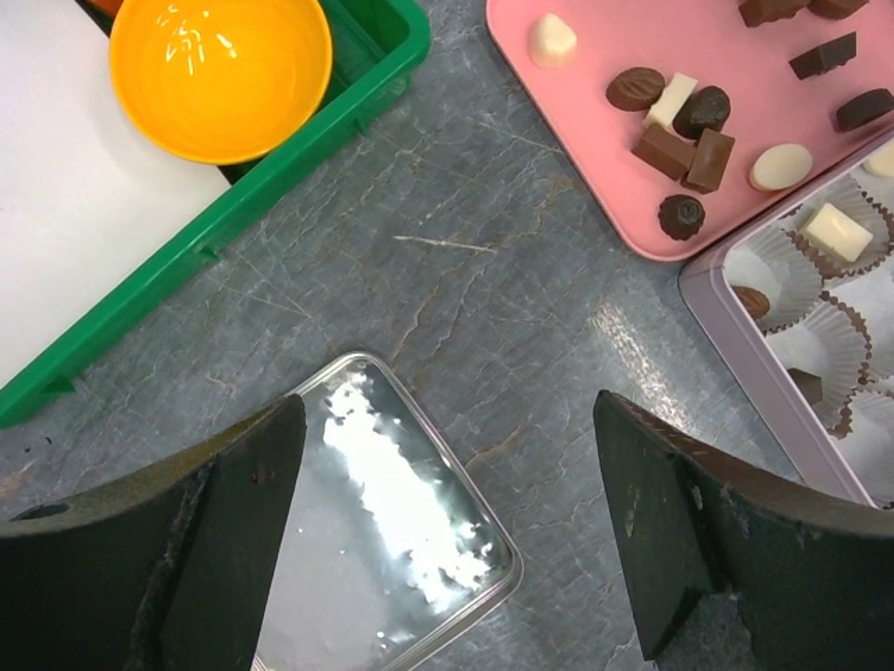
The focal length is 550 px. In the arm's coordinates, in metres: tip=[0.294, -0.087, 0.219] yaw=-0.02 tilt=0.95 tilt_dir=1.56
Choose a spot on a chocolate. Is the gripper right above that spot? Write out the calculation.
Chocolate: at (706, 111)
Spot straight below the gripper: (459, 386)
Error right in the image ≈ 0.159 m
Error up in the image ≈ 0.172 m
Image right, in the arm's axes = (cos(yaw), sin(yaw)) = (cos(-0.02), sin(-0.02)) = (1.000, -0.020)
Image up, in the arm's axes = (-sin(yaw), cos(yaw)) = (0.020, 1.000)
Move = error right × image right + error up × image up = 0.159 × (1.000, -0.020) + 0.172 × (0.020, 1.000) = (0.162, 0.169) m
Target = tip + move = (0.294, -0.087) + (0.162, 0.169) = (0.456, 0.082) m
Distance to move = √(0.162² + 0.169²) = 0.234 m
Lined up (within 0.02 m)? 0.234 ≥ 0.02, so no
